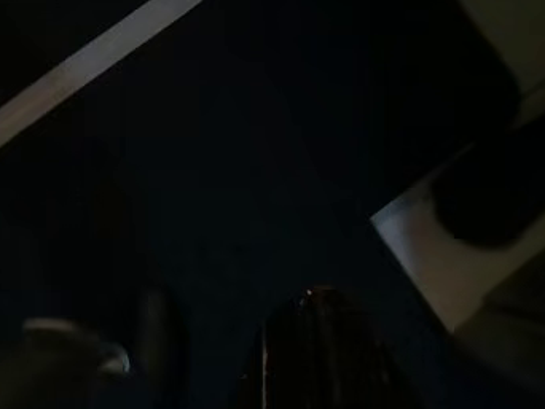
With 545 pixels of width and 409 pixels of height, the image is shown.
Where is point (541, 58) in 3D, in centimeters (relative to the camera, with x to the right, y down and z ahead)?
(25.6, -14.0, 62.6)

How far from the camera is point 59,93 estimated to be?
0.63 m

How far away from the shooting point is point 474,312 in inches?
24.13

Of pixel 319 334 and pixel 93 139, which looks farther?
pixel 93 139

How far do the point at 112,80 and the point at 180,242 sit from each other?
17.1 cm

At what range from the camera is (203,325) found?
0.61m

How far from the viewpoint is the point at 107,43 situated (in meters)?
0.63

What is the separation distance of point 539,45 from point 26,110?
0.50 metres

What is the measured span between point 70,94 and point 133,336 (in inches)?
9.50

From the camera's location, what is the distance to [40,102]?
62.5 centimetres

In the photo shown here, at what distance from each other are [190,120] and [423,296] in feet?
0.92

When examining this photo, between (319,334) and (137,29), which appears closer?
(319,334)

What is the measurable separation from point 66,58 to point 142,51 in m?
0.08

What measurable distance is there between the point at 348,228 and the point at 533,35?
0.26 m

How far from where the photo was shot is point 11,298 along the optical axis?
614 mm

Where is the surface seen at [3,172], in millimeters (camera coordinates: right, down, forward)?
(-262, -31, 621)

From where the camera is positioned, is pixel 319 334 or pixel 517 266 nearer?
pixel 319 334

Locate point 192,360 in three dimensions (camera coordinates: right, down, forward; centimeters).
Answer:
(-7.7, 14.8, 61.4)

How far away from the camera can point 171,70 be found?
62.6 centimetres

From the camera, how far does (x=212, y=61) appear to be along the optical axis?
627mm

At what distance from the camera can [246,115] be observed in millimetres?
625
